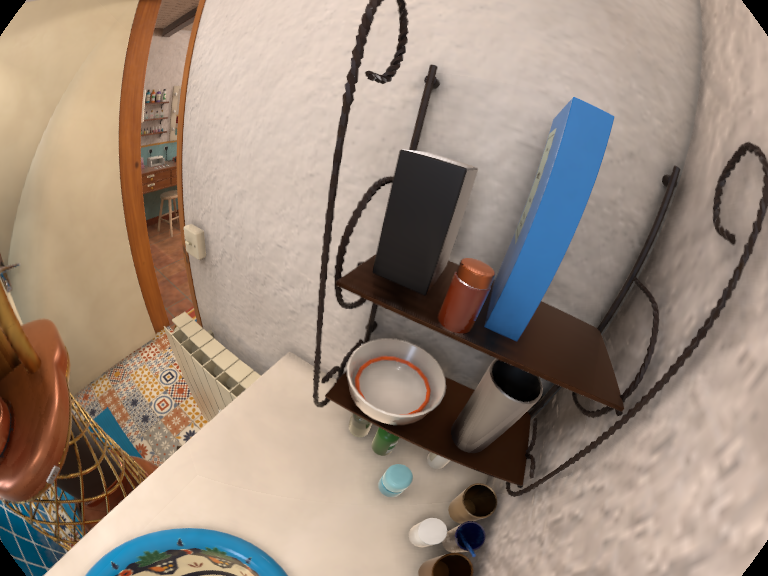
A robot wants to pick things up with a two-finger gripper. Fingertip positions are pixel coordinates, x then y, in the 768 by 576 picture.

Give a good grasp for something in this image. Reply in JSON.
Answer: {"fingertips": [[418, 516], [433, 550]]}

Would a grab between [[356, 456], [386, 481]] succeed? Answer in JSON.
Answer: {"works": false, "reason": "finger_hits_object"}

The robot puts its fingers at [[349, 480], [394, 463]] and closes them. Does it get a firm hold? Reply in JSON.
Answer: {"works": false, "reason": "slips"}

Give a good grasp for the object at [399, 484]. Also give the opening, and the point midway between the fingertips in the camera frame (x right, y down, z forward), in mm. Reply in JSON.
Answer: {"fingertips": [[379, 469], [410, 492]], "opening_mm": 66, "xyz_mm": [18, 321, 382]}

